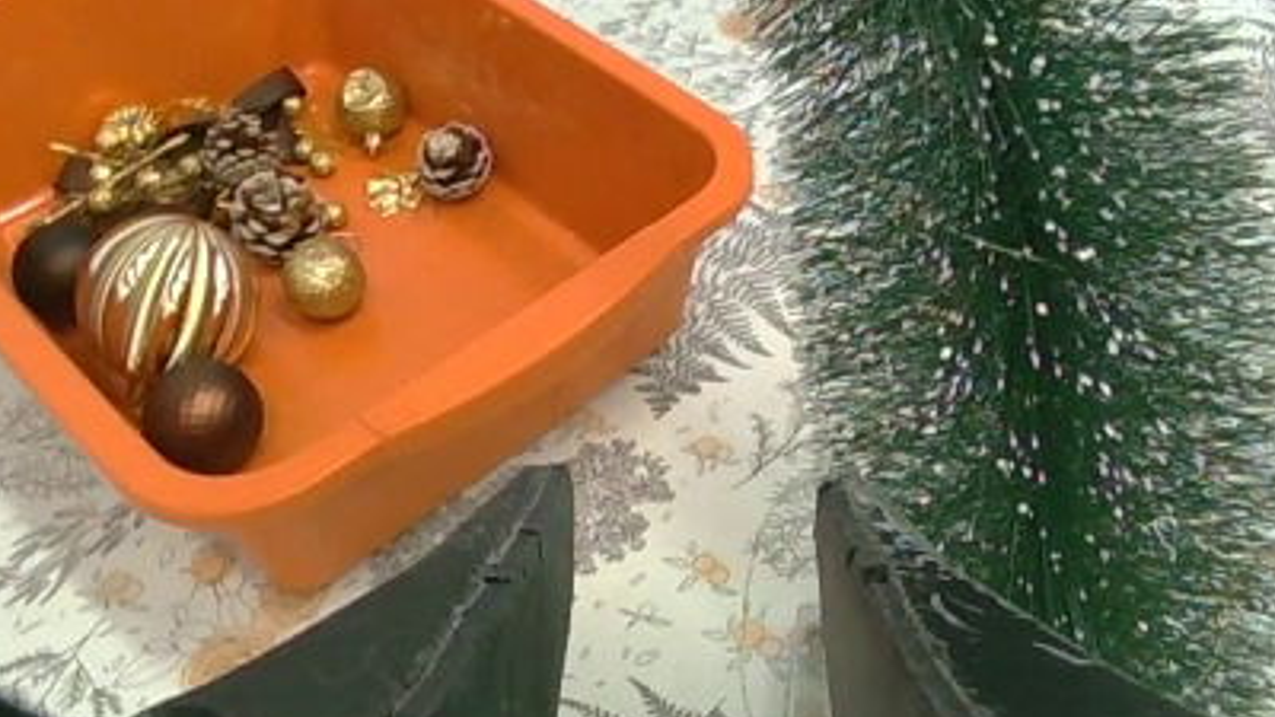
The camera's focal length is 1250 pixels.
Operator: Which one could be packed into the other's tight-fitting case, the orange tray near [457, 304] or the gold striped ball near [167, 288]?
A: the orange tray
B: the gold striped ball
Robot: B
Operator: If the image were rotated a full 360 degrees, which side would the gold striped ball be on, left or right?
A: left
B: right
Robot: A
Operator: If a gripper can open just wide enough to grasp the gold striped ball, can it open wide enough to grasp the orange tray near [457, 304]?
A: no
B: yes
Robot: A
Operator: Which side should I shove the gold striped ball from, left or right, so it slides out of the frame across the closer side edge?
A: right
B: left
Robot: A
